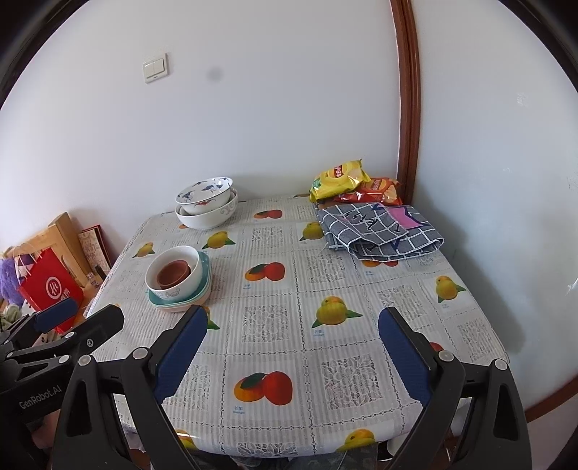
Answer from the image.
Prompt: Work out how long the yellow chip bag at (346, 176) is. In centimeters, please. No need to be exact. Don't use digits.
Response: sixteen centimetres

Prompt: Who is nearer to the camera, the white bowl at (183, 289) or the red chip bag at (380, 189)?
Response: the white bowl

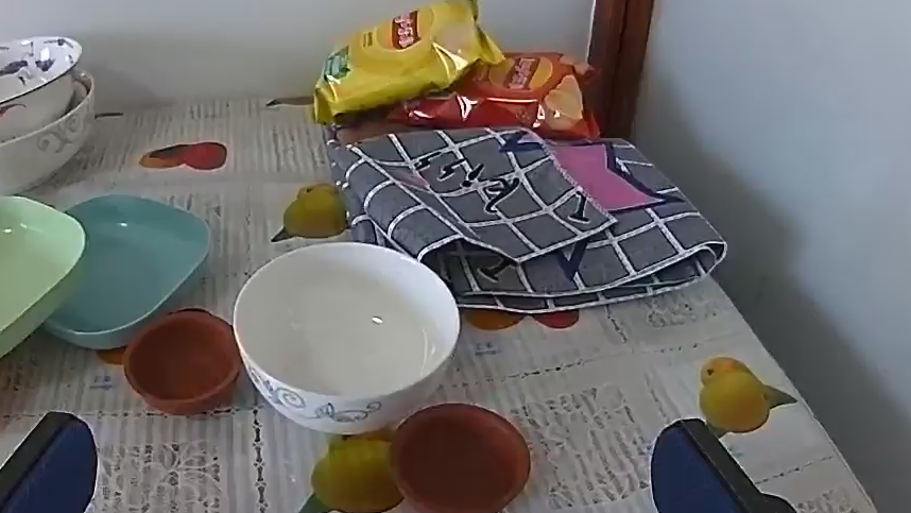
Prompt: Who is nearer to the camera, the white bowl at (347, 331) or the brown bowl at (459, 461)?
Response: the brown bowl

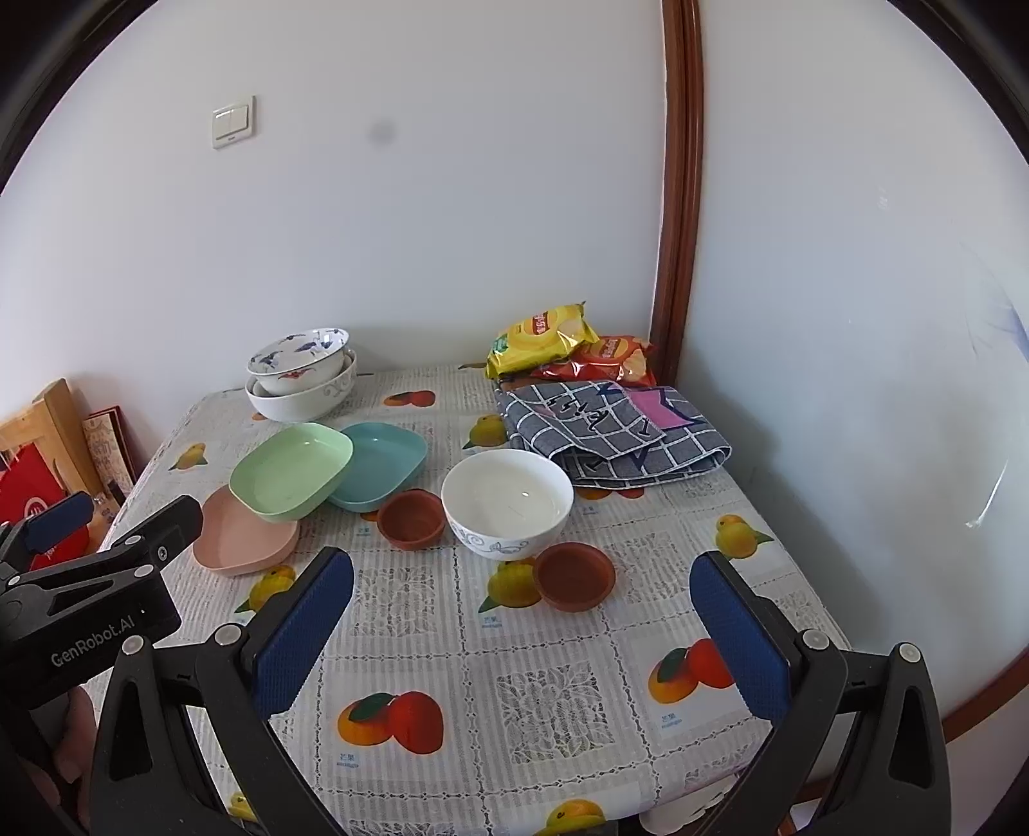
Prompt: Who is nearer to the camera, the teal plate at (387, 460) or the brown bowl at (573, 576)?
Response: the brown bowl

